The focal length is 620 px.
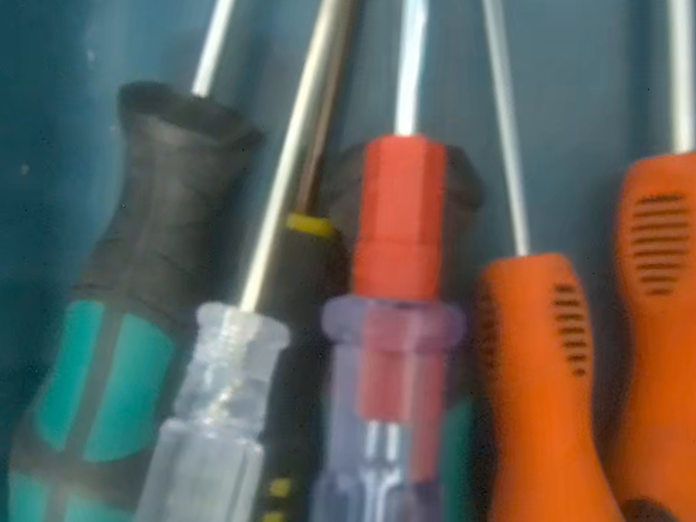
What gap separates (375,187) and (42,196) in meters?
0.069

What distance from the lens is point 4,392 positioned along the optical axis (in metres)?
0.115

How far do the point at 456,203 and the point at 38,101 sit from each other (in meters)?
0.080

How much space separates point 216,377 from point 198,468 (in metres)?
0.013

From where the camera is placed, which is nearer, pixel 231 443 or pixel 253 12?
pixel 231 443

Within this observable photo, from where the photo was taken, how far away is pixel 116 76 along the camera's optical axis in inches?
5.04

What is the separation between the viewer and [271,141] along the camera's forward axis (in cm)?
12.7

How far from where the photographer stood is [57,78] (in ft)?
0.401

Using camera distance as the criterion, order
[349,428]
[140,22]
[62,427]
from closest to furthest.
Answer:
[349,428] → [62,427] → [140,22]

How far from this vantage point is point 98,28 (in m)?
0.126

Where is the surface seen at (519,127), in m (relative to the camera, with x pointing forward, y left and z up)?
(0.124, -0.034, 0.025)

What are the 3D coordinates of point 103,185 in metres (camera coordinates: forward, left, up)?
(0.128, 0.050, 0.014)

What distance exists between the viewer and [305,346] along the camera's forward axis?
105mm

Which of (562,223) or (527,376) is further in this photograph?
(562,223)

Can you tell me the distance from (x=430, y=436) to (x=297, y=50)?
0.077 meters

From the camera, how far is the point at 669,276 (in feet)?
0.344

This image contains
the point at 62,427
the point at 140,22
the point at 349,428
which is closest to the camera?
the point at 349,428

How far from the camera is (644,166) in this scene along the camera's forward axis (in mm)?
109

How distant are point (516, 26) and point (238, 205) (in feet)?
0.207

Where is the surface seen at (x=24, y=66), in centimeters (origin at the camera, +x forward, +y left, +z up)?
(11.4, 5.8, 3.2)

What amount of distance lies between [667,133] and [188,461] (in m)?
0.105

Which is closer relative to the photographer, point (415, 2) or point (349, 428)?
point (349, 428)

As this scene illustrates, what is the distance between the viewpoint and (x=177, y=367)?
0.359 feet
